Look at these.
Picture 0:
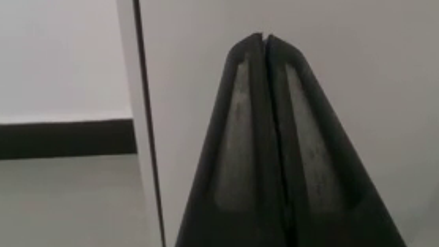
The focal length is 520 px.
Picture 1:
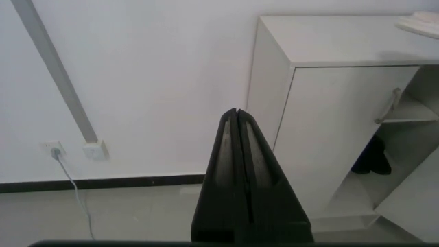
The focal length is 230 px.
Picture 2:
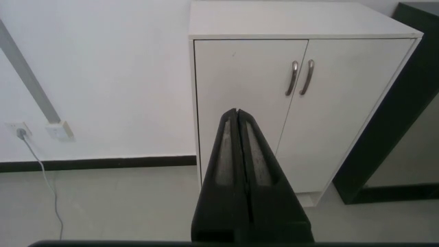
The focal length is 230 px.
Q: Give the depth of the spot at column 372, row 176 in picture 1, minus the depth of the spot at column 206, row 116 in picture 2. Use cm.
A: 33 cm
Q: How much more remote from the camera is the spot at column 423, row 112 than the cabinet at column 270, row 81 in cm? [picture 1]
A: 15 cm
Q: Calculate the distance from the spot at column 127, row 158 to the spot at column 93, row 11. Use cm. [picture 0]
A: 28 cm
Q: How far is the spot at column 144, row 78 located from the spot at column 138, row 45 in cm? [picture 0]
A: 3 cm
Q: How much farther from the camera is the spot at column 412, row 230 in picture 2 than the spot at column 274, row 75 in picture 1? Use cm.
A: 54 cm
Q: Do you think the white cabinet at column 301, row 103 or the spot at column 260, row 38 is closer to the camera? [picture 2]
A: the spot at column 260, row 38
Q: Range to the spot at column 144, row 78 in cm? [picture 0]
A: 36 cm
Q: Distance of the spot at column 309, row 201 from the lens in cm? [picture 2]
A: 113 cm
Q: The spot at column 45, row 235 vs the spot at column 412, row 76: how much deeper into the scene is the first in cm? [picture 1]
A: 47 cm
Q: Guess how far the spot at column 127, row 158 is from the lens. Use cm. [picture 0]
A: 86 cm
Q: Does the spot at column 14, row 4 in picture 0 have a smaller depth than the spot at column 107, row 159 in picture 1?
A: yes
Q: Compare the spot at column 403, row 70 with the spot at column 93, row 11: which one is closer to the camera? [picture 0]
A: the spot at column 403, row 70
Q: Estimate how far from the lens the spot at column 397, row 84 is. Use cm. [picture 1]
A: 49 cm
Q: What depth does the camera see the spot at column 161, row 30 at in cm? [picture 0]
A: 33 cm
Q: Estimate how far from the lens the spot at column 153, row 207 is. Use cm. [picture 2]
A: 110 cm
